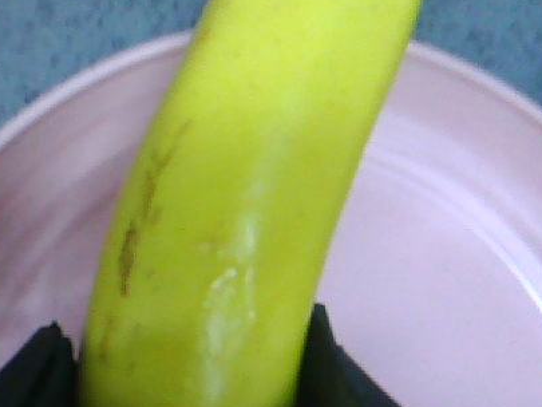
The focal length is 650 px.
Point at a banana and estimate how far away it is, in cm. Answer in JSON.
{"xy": [238, 182], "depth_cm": 10.4}
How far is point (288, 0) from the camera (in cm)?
11.2
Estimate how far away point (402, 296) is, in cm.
16.7
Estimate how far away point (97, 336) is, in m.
0.108
